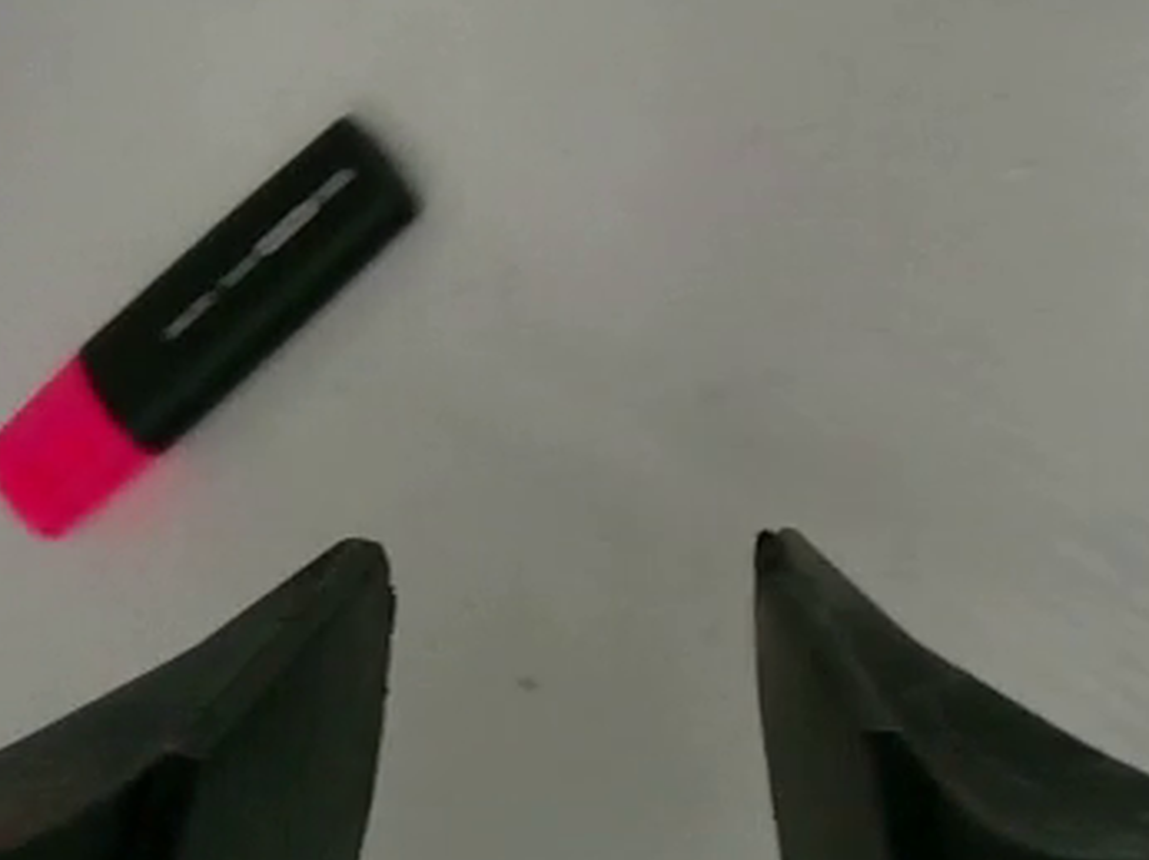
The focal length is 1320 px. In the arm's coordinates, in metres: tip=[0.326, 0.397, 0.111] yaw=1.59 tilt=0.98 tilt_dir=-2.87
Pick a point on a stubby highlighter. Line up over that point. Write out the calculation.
Stubby highlighter: pixel (204, 323)
Going straight down, the gripper lands at: (751, 531)
Offset right in the picture ≈ -0.100 m
Offset up in the picture ≈ 0.039 m
Picture right, in the arm's axes = (cos(yaw), sin(yaw)) = (cos(1.59), sin(1.59)) = (-0.019, 1.000)
Picture up, in the arm's axes = (-sin(yaw), cos(yaw)) = (-1.000, -0.019)
Move = offset right · picture right + offset up · picture up = -0.100 · (-0.019, 1.000) + 0.039 · (-1.000, -0.019) = (-0.037, -0.101) m
Target = tip + move = (0.326, 0.397) + (-0.037, -0.101) = (0.289, 0.296) m
Length of the move = √((-0.037)² + (-0.101)²) = 0.108 m
Lined up to begin with (within 0.02 m)? 0.108 ≥ 0.02, so no
